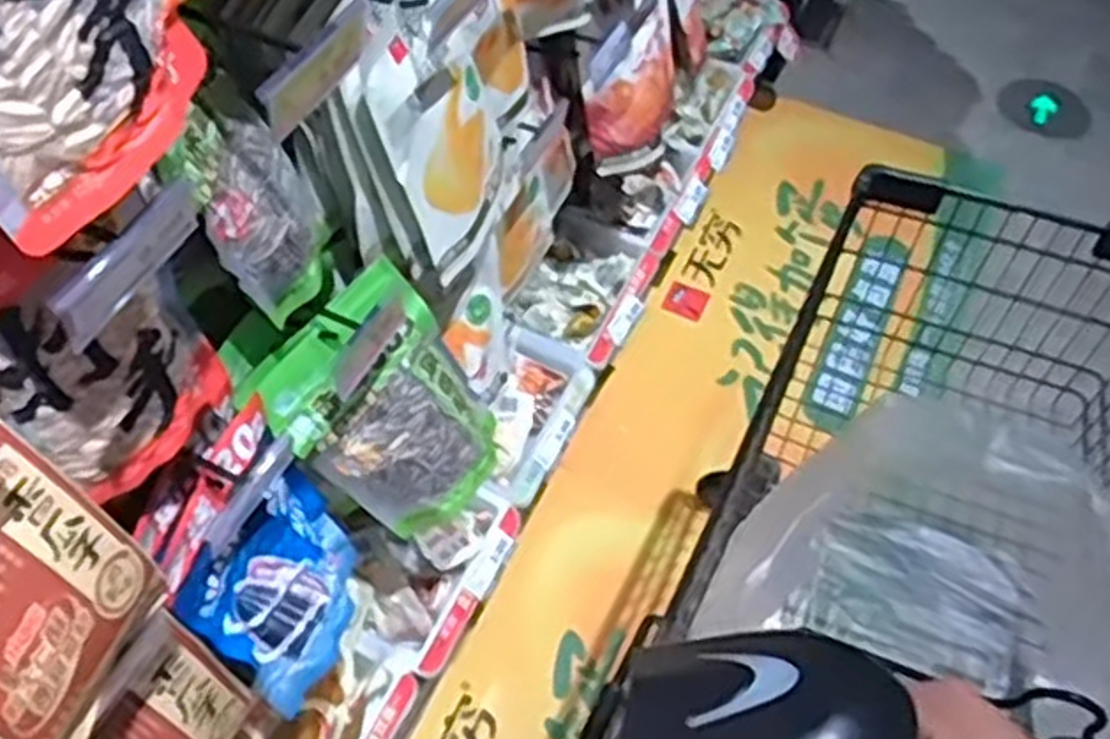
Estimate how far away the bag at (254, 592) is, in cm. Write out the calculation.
Opposite edges: (344, 530), (221, 662)
Actual span ≈ 15.8 cm
Apparent span = √((344 - 221)² + (662 - 530)²) = 180 px
Focal length ≈ 1040 px
Depth = focal length × actual span / apparent span = 1040 × 15.8 / 180 = 91.3 cm
